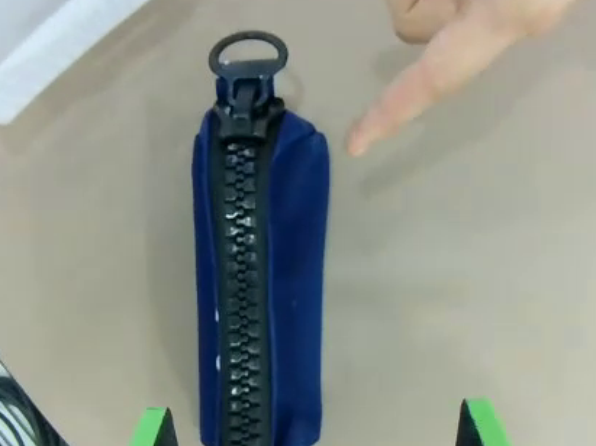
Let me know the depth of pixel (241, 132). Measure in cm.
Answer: 23.4 cm.
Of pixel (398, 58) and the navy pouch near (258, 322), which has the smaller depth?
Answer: The navy pouch near (258, 322).
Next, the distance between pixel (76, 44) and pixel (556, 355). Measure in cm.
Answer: 37.5 cm.
